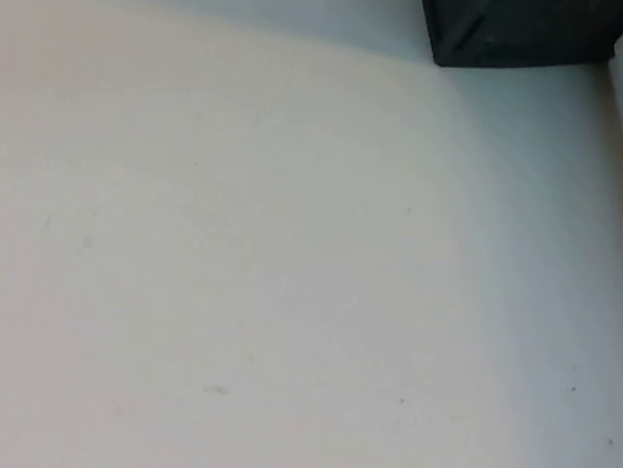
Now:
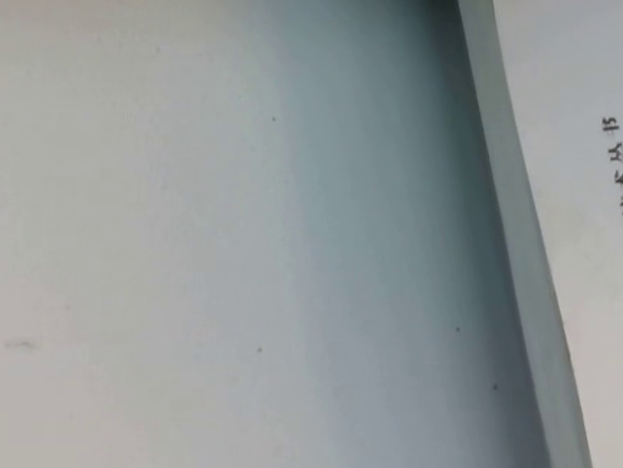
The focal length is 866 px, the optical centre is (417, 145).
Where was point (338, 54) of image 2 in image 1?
[460, 156]
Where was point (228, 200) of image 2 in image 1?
[372, 278]
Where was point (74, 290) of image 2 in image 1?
[255, 348]
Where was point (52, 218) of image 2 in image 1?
[239, 290]
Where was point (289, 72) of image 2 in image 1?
[420, 173]
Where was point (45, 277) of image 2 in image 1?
[233, 337]
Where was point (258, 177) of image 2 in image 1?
[396, 259]
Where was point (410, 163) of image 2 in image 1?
[524, 247]
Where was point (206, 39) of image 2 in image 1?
[354, 148]
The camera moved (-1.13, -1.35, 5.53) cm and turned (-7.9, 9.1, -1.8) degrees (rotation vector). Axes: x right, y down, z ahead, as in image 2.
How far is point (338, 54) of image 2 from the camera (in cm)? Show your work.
Match in image 1: (460, 156)
Lens distortion: small
Without the rotation = (460, 156) rotated by (7.9, -9.1, 1.8) degrees = (323, 35)
Parallax in y = 35 − 54 = -19 px
Pixels from centre = 35 − 145 = -110 px
Depth = (focal length × move down − pixels from centre × move ahead) ÷ parallax = (866 × (-1.35) − (-110) × 5.53) ÷ (-19) = (-1169.1 − (-608.3)) ÷ (-19) = -560.8 ÷ (-19) = 29.5 cm
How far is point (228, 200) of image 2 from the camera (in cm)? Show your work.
Match in image 1: (372, 278)
Lens distortion: small
Without the rotation = (372, 278) rotated by (7.9, -9.1, 1.8) degrees = (231, 155)
Parallax in y = 155 − 200 = -45 px
Pixels from centre = 155 − 145 = 10 px
Depth = (focal length × move down − pixels from centre × move ahead) ÷ parallax = (866 × (-1.35) − 10 × 5.53) ÷ (-45) = (-1169.1 − 55.3) ÷ (-45) = -1224.4 ÷ (-45) = 27.2 cm
